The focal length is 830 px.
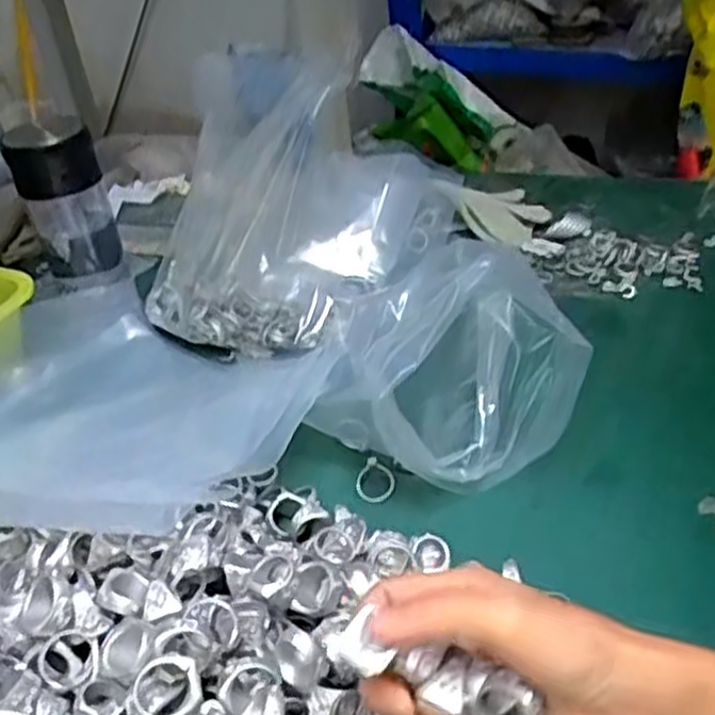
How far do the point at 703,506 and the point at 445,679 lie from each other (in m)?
0.26

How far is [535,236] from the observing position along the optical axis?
31.00 inches

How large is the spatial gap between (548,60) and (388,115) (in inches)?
16.02

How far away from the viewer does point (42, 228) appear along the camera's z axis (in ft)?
2.28

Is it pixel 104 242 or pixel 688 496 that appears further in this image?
pixel 104 242

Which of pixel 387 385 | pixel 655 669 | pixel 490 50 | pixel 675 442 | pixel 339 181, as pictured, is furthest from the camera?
pixel 490 50

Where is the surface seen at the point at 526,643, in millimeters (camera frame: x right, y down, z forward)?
(62, 105, 301)

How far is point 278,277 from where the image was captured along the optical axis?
0.74 m

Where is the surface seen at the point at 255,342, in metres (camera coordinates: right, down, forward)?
(-0.086, -0.012, 0.698)

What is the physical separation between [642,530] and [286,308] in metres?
0.34

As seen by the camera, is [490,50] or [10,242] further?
[490,50]

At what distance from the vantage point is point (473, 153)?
185.2 centimetres

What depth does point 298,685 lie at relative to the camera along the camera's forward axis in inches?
14.46

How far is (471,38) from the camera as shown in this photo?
2.15m

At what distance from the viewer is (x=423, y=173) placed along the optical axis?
0.82 metres

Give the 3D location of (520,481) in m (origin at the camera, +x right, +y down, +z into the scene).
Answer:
(0.106, 0.081, 0.536)

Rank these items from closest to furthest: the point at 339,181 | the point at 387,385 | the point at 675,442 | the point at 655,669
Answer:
1. the point at 655,669
2. the point at 387,385
3. the point at 675,442
4. the point at 339,181

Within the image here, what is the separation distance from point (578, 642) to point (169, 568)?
0.21m

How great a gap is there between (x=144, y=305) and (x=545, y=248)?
0.37 metres

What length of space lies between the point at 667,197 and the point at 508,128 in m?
1.10

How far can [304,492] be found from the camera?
550 millimetres

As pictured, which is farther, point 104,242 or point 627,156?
point 627,156

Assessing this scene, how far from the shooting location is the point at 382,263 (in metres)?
0.78
